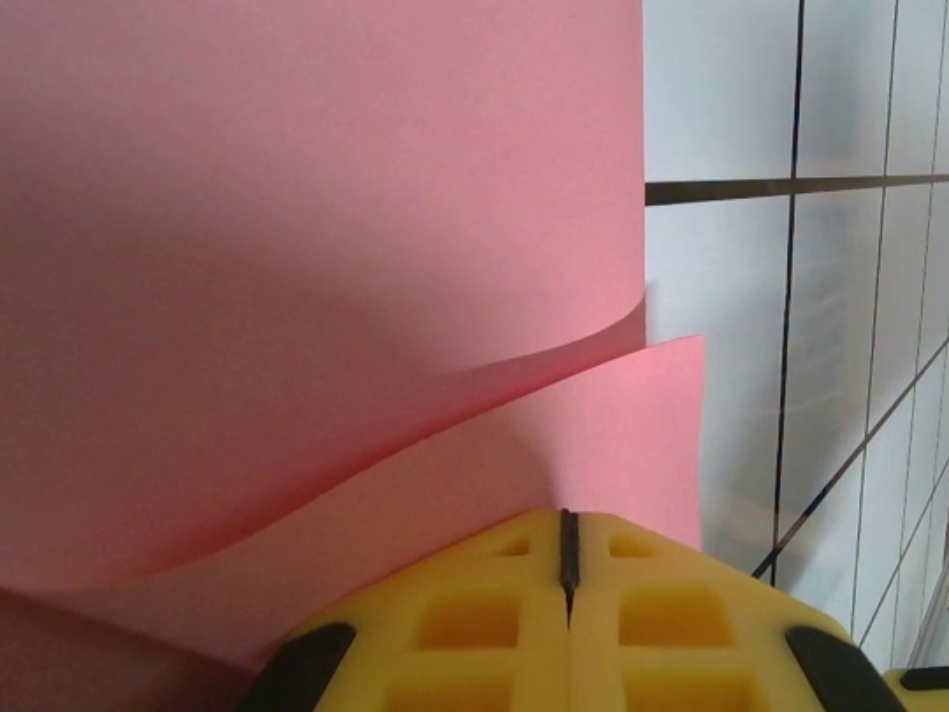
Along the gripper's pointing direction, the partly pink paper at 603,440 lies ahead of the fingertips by 22 millimeters.
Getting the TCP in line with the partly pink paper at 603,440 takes 6 millimeters right and 1 millimeter up.
